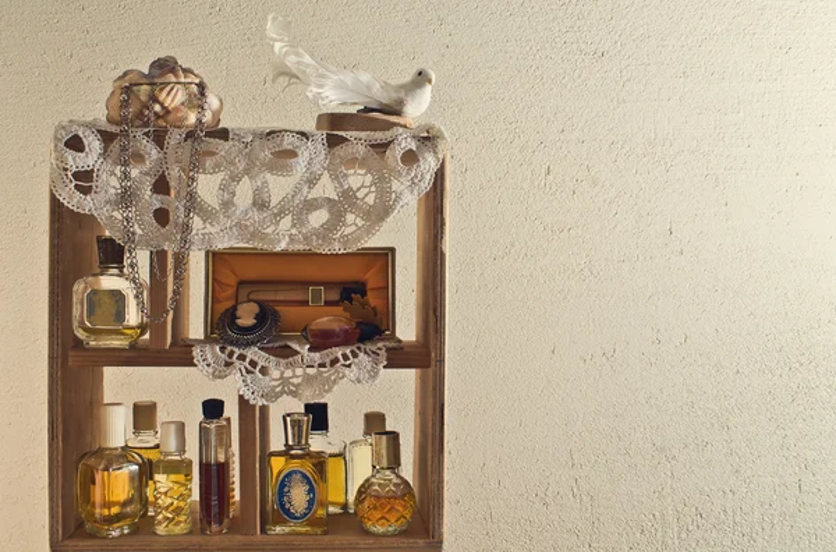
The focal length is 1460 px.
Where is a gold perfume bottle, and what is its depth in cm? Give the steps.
Location: (112, 480)
Edges: (109, 537), (114, 403)
Size in pixels = √((114 - 109)² + (537 - 403)²) = 134 px
Physical size ≈ 7.9 cm
Depth = focal length × physical size / size in pixels = 1460 × 7.9 / 134 = 86.1 cm
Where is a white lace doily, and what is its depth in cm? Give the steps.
Location: (251, 183)
Edges: (50, 180), (429, 186)
Size in pixels = √((429 - 50)² + (186 - 180)²) = 379 px
Physical size ≈ 21.7 cm
Depth = focal length × physical size / size in pixels = 1460 × 21.7 / 379 = 83.6 cm
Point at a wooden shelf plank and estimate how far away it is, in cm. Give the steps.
Location: (186, 356)
Edges: (68, 356), (428, 356)
Size in pixels = 428 - 68 = 360 px
Physical size ≈ 20.9 cm
Depth = focal length × physical size / size in pixels = 1460 × 20.9 / 360 = 84.8 cm
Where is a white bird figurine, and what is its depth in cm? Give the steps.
Location: (344, 80)
Edges: (273, 50), (425, 109)
Size in pixels = √((425 - 273)² + (109 - 50)²) = 163 px
Physical size ≈ 9.7 cm
Depth = focal length × physical size / size in pixels = 1460 × 9.7 / 163 = 86.9 cm
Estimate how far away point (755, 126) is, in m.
1.063
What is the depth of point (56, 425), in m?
0.847
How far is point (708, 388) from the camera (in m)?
1.057
